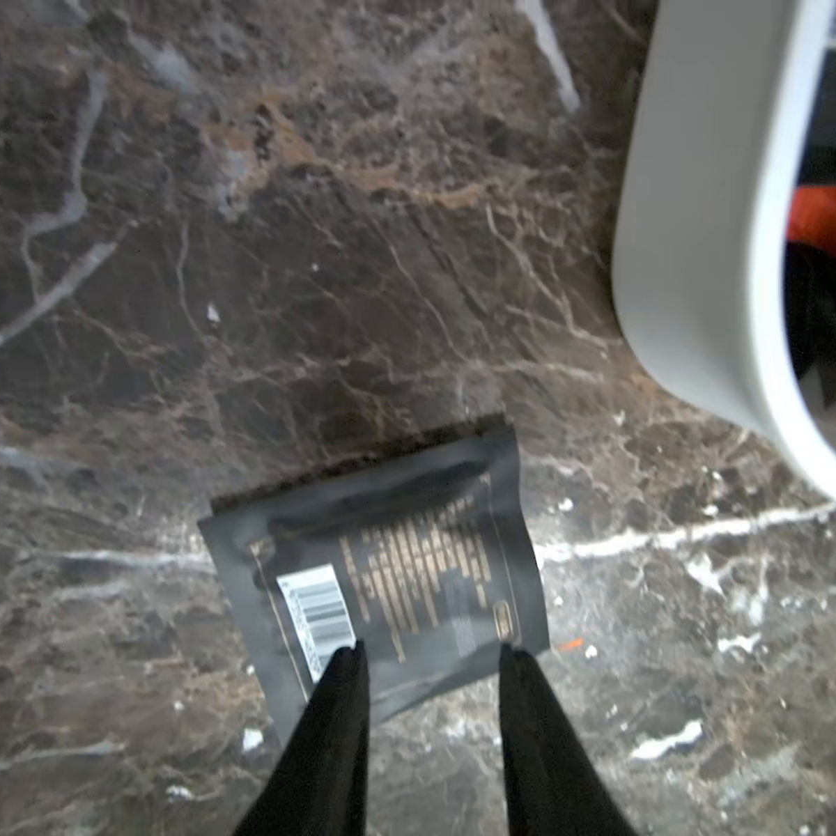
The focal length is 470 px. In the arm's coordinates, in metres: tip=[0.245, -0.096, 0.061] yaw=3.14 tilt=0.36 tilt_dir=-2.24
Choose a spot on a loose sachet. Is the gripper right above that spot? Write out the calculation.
Loose sachet: pixel (398, 556)
Going straight down, the gripper lands at: (411, 562)
Offset right in the picture ~ -0.003 m
Offset up in the picture ~ 0.002 m
Picture right, in the arm's axes = (cos(yaw), sin(yaw)) = (cos(3.14), sin(3.14)) = (-1.000, 0.002)
Picture up, in the arm's axes = (-sin(yaw), cos(yaw)) = (-0.002, -1.000)
Move = offset right * picture right + offset up * picture up = -0.003 * (-1.000, 0.002) + 0.002 * (-0.002, -1.000) = (0.003, -0.002) m
Target = tip + move = (0.245, -0.096) + (0.003, -0.002) = (0.248, -0.098) m
Distance to move = sqrt(0.003**2 + (-0.002)**2) = 0.004 m
Lined up (within 0.02 m)? 0.004 < 0.02, so yes
